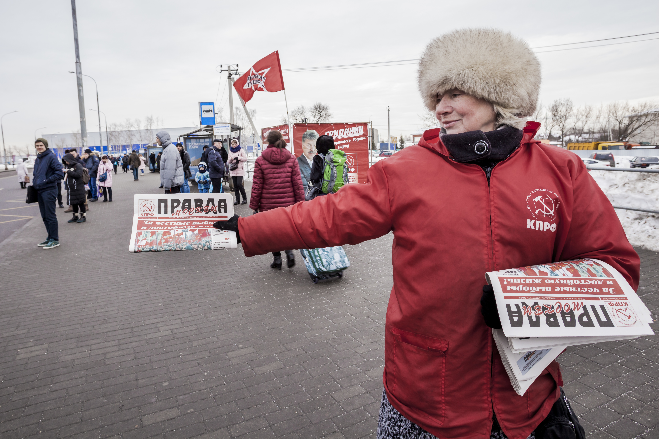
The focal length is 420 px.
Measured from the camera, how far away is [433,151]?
5.08ft

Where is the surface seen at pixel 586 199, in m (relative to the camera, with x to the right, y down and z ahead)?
(0.90, -0.07, 1.48)

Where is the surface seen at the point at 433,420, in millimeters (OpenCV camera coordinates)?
(370, 717, 1499)

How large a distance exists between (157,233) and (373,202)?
3.78 feet

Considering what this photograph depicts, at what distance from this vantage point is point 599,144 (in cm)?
4591

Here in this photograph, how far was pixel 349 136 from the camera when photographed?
45.8ft

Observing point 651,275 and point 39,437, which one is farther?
point 651,275

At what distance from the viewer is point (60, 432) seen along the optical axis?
2.89m

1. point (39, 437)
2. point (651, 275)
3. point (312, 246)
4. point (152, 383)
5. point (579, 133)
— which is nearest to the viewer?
point (312, 246)

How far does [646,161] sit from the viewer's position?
2716 cm

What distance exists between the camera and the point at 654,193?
23.0ft

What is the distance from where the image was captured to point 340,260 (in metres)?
5.91

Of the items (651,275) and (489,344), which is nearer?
(489,344)

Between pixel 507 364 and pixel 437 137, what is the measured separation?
0.87m

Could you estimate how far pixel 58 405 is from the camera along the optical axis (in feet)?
10.5

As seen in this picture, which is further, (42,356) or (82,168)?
(82,168)

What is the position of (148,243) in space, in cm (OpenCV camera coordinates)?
(-89, 12, 207)

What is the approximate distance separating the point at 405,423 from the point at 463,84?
129cm

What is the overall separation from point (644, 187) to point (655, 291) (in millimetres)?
2825

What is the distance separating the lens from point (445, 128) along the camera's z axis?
1639mm

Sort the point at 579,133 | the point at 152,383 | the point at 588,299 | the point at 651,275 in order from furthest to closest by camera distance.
the point at 579,133 → the point at 651,275 → the point at 152,383 → the point at 588,299

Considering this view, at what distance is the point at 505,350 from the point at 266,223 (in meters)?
0.96

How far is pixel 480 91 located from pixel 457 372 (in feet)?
3.26
